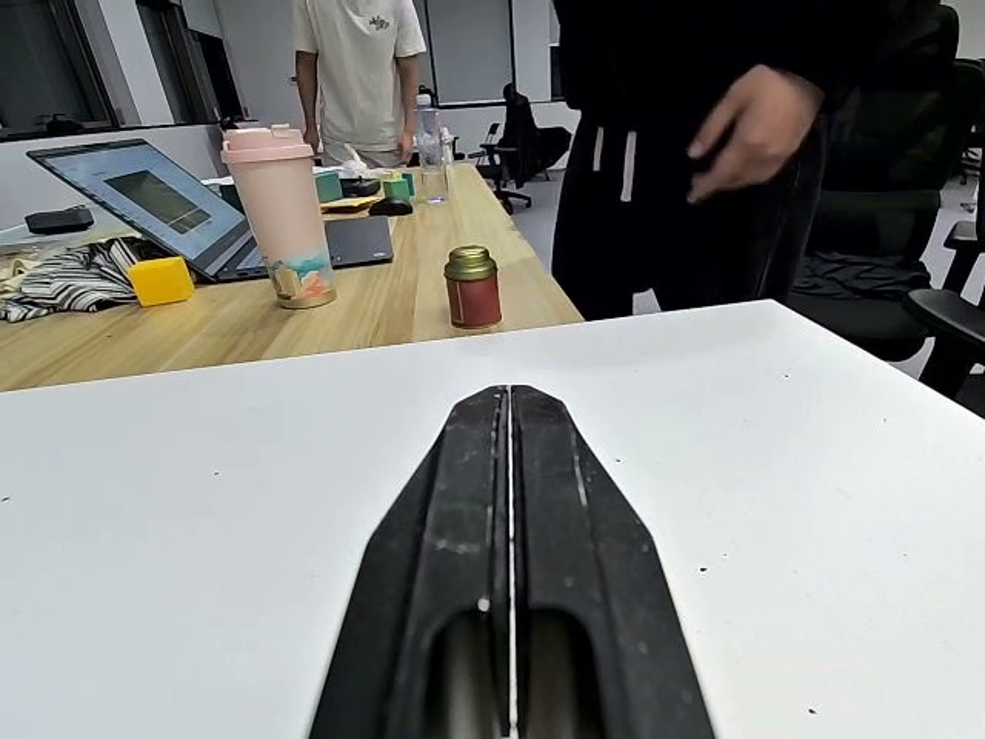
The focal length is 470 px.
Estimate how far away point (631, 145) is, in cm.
61.5
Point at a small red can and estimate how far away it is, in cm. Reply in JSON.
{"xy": [470, 270], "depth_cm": 46.8}
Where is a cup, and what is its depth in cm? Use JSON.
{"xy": [268, 160], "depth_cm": 48.1}
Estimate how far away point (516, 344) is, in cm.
42.8
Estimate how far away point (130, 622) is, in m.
0.201
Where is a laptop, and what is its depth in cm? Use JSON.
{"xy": [125, 176], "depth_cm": 70.0}
